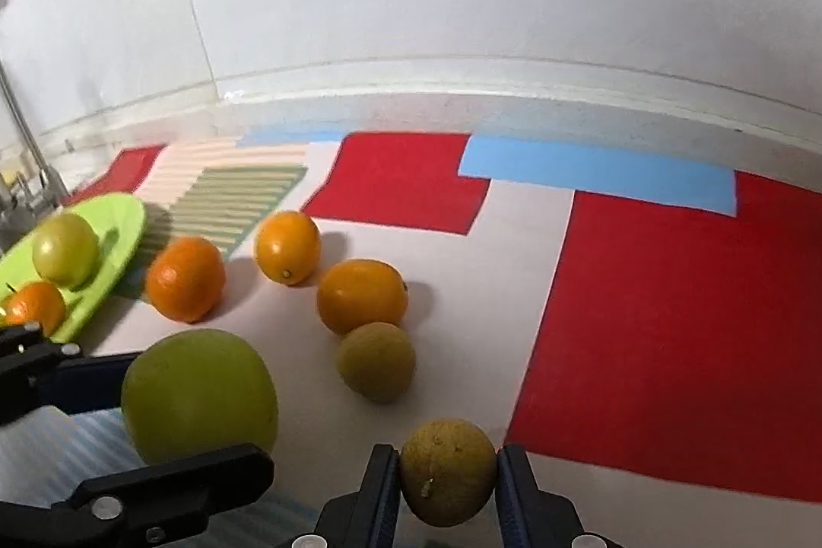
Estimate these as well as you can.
width across the small brown-yellow fruit seen at (x=446, y=465) ... 2.4 cm
3D distance between the small brown-yellow fruit seen at (x=446, y=465) and the apple seen at (x=66, y=242) ... 27.1 cm
